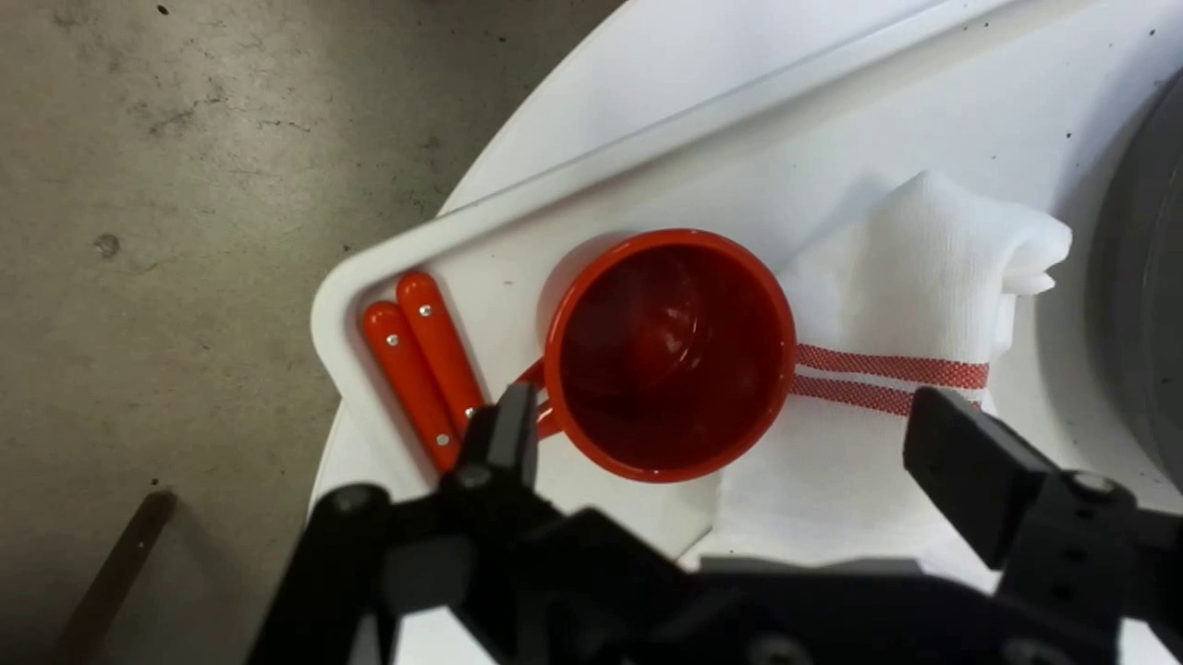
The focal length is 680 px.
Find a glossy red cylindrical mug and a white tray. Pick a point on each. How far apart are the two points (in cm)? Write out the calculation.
Glossy red cylindrical mug: pixel (663, 370), depth ≈ 30.2 cm
White tray: pixel (958, 95), depth ≈ 30.6 cm
Offset in the image plane ≈ 18.2 cm
Depth offset = 30.6 - 30.2 = 0.4 cm
Distance = sqrt(offset in the image plane^2 + depth offset^2) = sqrt(18.2^2 + 0.4^2) = 18.2 cm
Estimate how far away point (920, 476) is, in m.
0.156
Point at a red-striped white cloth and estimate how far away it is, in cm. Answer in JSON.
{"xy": [906, 284], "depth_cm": 26.3}
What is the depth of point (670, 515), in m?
0.347
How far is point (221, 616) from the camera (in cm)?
116.2
